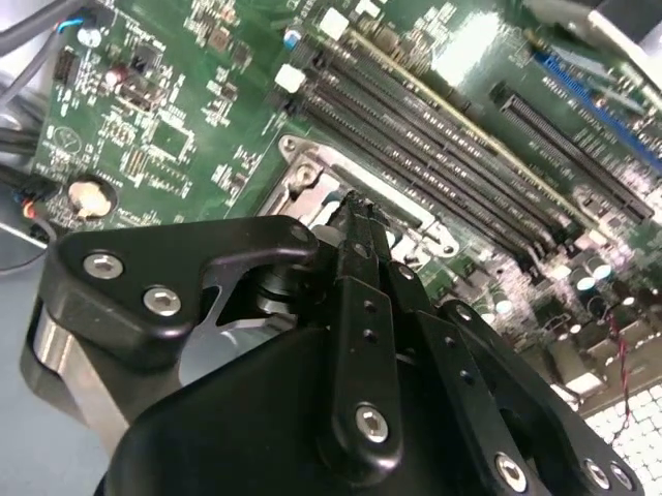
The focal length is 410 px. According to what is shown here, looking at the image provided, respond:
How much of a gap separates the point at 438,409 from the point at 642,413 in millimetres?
190

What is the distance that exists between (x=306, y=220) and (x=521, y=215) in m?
0.101

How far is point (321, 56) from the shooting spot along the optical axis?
0.483 feet

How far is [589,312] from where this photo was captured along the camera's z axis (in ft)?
0.724

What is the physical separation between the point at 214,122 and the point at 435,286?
138mm

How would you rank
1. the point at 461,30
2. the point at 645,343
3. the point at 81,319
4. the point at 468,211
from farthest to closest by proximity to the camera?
the point at 645,343 > the point at 468,211 > the point at 461,30 > the point at 81,319

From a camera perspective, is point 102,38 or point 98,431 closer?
point 98,431

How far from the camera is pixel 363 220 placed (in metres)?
0.142

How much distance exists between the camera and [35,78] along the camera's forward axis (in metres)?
0.184

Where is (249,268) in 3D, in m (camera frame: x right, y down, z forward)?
(-0.019, 0.005, 0.097)

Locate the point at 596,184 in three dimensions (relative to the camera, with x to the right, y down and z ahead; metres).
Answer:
(0.113, -0.026, 0.172)

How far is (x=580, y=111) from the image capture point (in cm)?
16.3

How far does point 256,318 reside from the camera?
10.6cm

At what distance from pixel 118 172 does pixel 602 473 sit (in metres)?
0.207

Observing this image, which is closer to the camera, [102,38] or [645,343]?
[102,38]

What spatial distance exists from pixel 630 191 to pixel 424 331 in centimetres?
14.2

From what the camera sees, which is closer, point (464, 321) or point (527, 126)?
point (464, 321)

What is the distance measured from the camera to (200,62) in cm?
16.2

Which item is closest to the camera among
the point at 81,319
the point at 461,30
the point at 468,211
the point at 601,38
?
the point at 81,319

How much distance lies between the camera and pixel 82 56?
16.3cm

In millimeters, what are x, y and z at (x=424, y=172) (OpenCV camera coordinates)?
(42, -33, 181)

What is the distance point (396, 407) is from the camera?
6.8 centimetres
